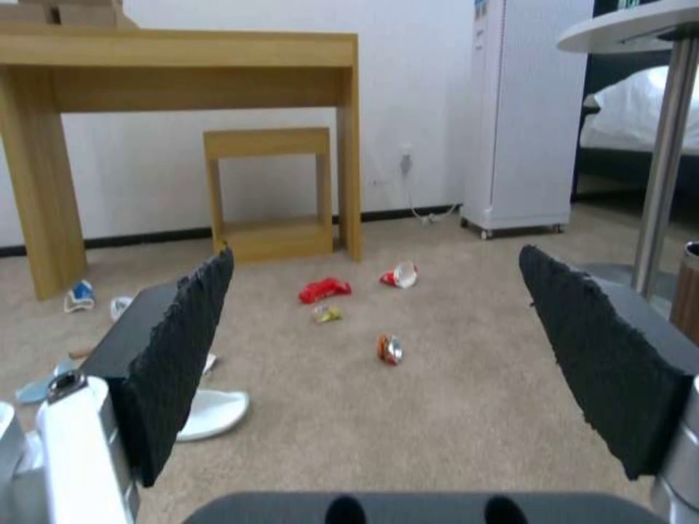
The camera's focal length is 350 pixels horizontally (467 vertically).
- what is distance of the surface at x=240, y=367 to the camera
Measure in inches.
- 39.6 inches
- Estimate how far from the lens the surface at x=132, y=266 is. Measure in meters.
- 1.726 meters
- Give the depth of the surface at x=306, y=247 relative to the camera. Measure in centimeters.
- 179.1 centimeters
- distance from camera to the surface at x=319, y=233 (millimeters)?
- 1807 millimeters
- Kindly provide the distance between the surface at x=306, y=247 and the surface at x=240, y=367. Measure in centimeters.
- 84.0 centimeters
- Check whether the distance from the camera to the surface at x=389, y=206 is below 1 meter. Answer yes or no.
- no
